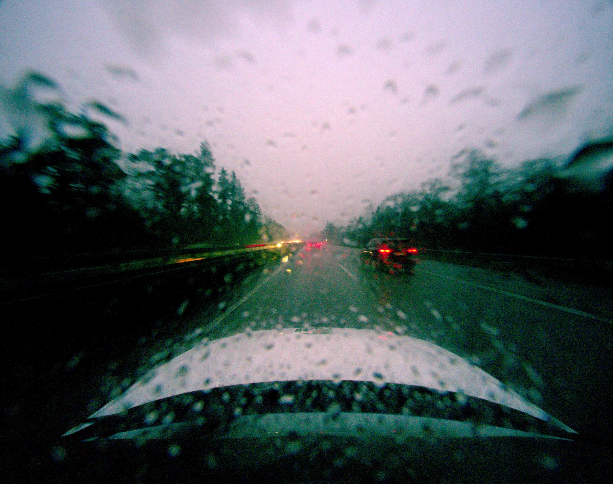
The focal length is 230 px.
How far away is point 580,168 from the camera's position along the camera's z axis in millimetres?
16313

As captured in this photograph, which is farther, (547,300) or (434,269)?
(434,269)

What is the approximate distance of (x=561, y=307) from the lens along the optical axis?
5076mm

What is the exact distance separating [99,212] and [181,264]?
41.6 metres

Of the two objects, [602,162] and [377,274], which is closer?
[377,274]

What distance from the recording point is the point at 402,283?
905 cm

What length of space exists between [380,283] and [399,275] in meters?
0.79

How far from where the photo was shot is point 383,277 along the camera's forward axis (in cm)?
940

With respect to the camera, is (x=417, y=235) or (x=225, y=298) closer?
(x=225, y=298)

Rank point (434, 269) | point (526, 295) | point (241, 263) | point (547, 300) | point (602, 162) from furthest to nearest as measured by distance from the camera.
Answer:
1. point (602, 162)
2. point (241, 263)
3. point (434, 269)
4. point (526, 295)
5. point (547, 300)

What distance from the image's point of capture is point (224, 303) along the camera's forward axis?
584 centimetres

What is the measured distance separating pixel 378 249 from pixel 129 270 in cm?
796

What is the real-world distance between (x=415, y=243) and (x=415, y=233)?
16.2 inches

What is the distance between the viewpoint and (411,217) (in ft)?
30.3

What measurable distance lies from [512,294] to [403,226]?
157 inches

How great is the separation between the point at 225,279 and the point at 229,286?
37 centimetres

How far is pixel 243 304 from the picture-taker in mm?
5842

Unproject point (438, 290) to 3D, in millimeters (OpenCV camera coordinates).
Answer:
(4934, 1893, 8890)

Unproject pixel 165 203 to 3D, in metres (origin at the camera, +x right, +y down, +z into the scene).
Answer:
(-30.56, -7.72, 48.11)

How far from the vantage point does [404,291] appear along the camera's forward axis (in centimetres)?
897

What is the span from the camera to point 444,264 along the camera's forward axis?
7.28 meters

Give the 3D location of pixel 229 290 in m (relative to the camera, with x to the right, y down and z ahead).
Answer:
(-2.62, 1.58, 7.41)

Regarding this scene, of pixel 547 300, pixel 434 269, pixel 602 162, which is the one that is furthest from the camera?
pixel 602 162
